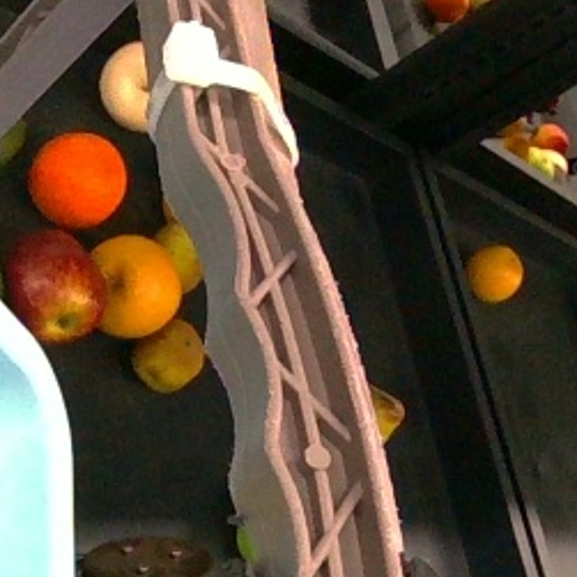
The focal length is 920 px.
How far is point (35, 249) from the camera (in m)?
0.67
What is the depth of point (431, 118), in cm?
116.8
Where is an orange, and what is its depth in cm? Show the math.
Position in the image: (79, 175)
Opposite edges: (28, 180), (125, 180)
Span in pixels = 125 - 28 = 97 px
Actual span ~ 7.6 cm
Distance = focal length * actual span / span in pixels = 920 * 7.6 / 97 = 72.1 cm
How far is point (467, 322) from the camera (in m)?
1.09
